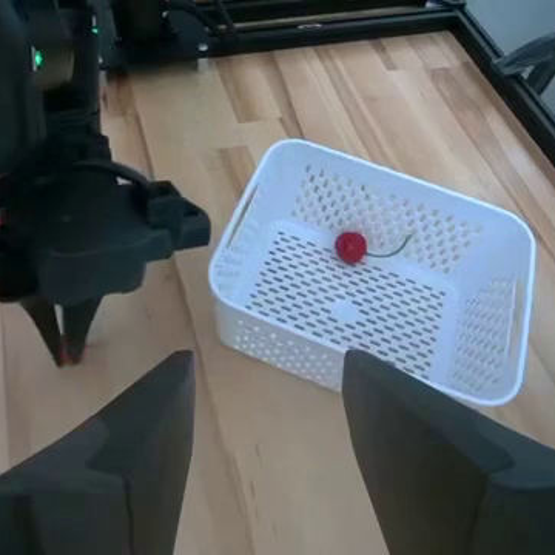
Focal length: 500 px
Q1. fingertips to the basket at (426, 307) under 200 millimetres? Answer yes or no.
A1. No.

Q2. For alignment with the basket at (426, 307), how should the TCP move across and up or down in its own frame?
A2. Right by 145 millimetres, then down by 102 millimetres.

